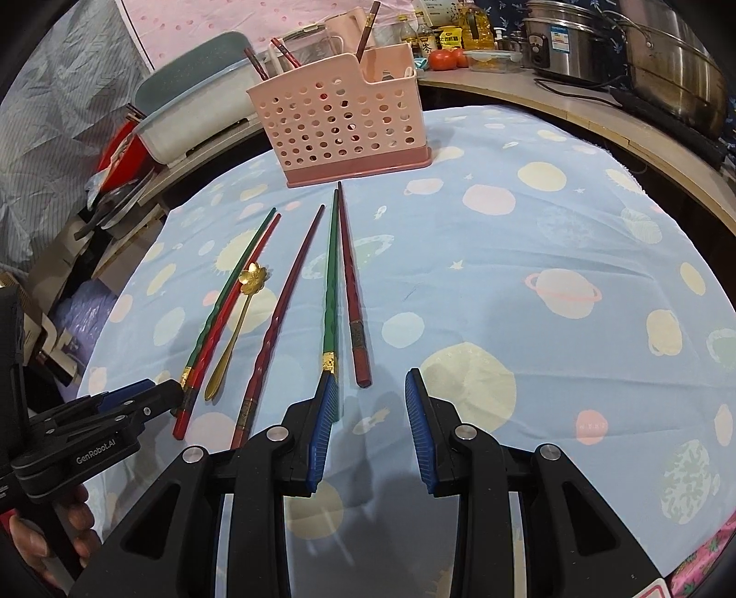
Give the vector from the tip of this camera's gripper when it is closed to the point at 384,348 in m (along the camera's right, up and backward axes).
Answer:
(0.007, 0.015, -0.029)

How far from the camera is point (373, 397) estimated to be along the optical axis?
0.14 metres

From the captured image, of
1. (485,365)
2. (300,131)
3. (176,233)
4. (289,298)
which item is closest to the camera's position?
(485,365)

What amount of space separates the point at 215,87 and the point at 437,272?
0.74m

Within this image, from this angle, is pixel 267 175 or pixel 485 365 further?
pixel 267 175

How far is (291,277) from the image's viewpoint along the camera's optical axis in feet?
0.70

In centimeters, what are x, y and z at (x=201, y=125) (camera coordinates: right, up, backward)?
(-44.4, 48.4, -53.6)

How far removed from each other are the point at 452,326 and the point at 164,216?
0.81m

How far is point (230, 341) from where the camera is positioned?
193 mm

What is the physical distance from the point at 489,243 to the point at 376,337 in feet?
0.35

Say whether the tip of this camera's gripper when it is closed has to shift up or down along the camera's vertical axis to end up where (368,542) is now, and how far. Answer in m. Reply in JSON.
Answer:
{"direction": "down", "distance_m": 0.066}

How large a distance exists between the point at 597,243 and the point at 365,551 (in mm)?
246

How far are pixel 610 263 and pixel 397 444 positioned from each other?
0.19 metres

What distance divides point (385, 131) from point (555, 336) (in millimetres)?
255

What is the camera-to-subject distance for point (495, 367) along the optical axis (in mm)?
133

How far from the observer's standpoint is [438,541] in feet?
0.29

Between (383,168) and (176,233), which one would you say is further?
(176,233)

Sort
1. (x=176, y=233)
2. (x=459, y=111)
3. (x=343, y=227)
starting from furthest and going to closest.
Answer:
(x=459, y=111) → (x=176, y=233) → (x=343, y=227)

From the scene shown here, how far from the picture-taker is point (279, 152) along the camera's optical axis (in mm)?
300

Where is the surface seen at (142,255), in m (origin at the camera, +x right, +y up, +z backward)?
(-0.677, 0.162, -0.638)

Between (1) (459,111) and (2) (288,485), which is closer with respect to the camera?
(2) (288,485)

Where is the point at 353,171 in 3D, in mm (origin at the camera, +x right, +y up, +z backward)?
(-19, 160, -303)

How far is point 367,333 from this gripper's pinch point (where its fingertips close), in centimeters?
4.4

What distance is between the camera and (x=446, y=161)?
280 mm

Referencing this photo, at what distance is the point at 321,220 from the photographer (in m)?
0.26

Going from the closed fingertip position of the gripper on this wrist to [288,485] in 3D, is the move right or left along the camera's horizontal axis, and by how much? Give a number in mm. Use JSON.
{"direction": "left", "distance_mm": 23}

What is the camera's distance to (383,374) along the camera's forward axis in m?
0.15
